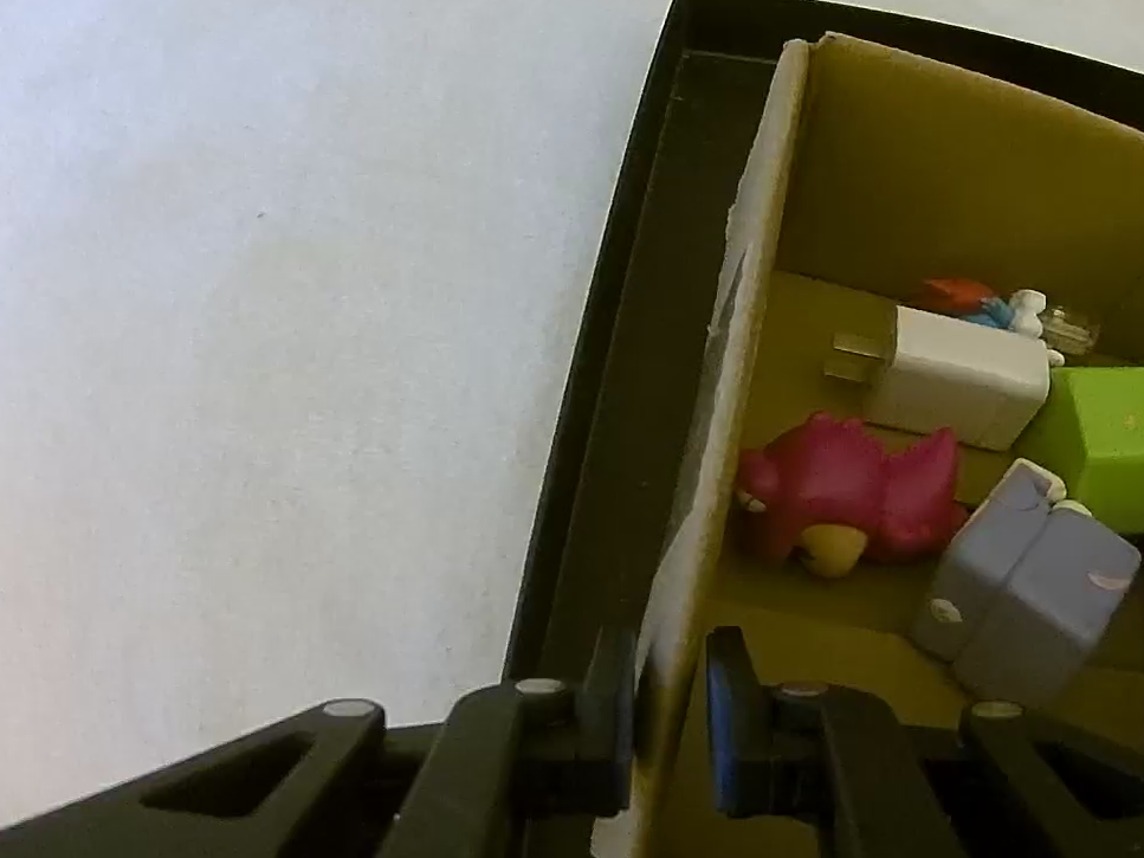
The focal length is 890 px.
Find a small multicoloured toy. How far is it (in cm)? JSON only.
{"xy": [820, 492], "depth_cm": 20.6}
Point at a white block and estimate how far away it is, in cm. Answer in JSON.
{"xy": [978, 380], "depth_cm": 21.4}
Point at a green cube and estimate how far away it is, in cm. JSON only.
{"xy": [1143, 444], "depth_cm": 19.5}
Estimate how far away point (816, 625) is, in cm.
21.7
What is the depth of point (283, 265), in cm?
27.4
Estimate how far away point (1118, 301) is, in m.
0.23
